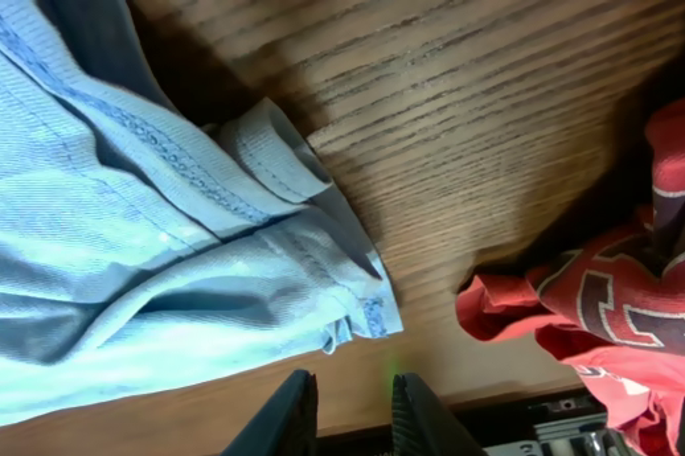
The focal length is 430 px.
Need to align with the garment seen at x=655, y=298: what's my horizontal and vertical correction (centimeters)? Leave out the unit. Use signs: + is right and up. Answer: [7.6, 1.2]
What depth would a depth sensor at the camera report for the garment seen at x=655, y=298 (centimeters)? Leave out the unit. Answer: 10.8
